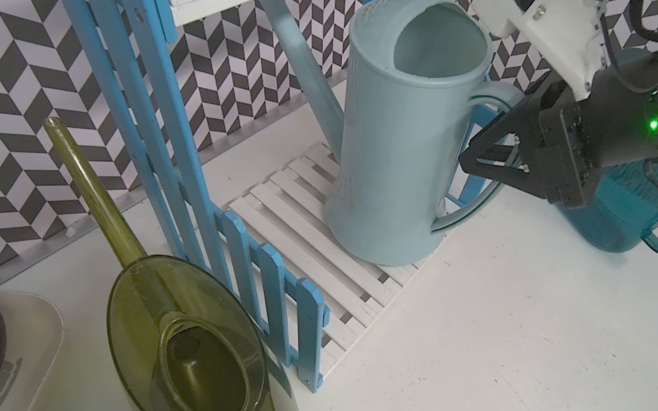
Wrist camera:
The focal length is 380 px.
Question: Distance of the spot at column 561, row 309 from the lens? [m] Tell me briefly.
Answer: Looks like 0.432 metres.

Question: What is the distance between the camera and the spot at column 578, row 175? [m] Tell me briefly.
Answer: Close to 0.240 metres.

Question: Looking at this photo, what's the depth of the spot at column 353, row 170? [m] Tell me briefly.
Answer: About 0.373 metres.

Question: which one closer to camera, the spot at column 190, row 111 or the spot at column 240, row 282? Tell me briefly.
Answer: The spot at column 240, row 282 is in front.

